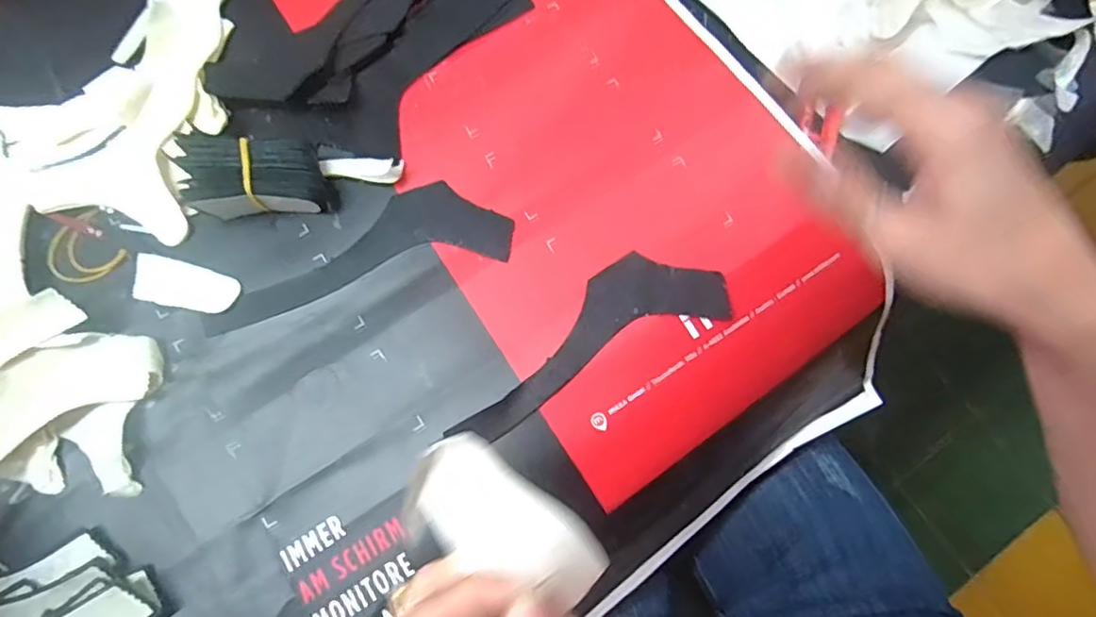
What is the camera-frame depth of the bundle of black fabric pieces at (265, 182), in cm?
34.4
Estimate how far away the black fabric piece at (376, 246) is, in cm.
35.4
